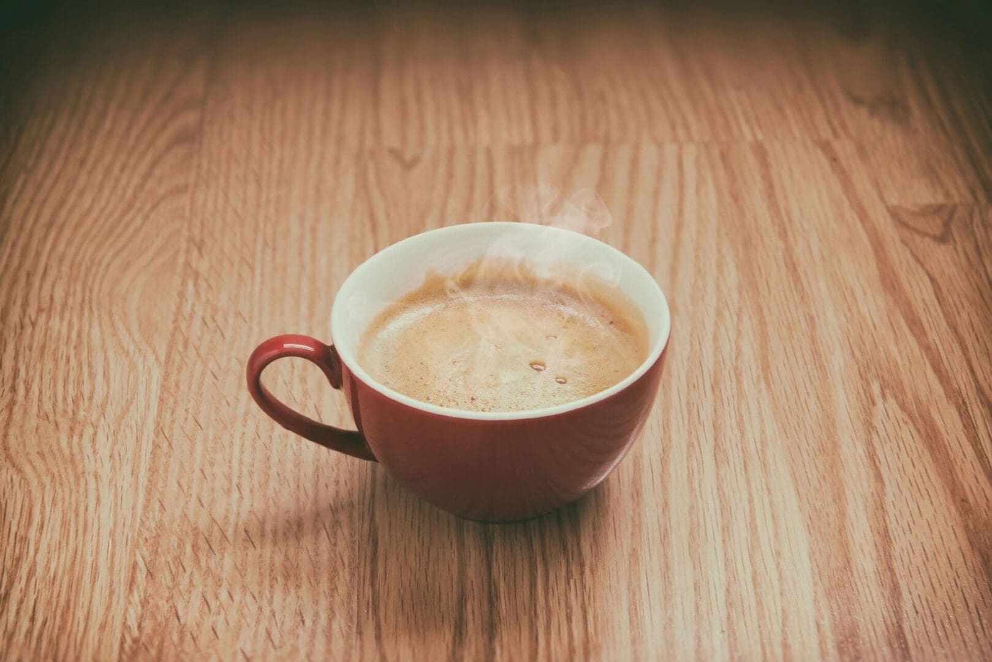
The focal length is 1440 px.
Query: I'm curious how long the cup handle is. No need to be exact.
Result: Around 5 cm
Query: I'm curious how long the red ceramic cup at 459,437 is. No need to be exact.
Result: Around 12 cm
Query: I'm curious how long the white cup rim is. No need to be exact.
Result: Around 10 cm
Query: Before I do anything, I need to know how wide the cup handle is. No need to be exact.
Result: Around 3 cm
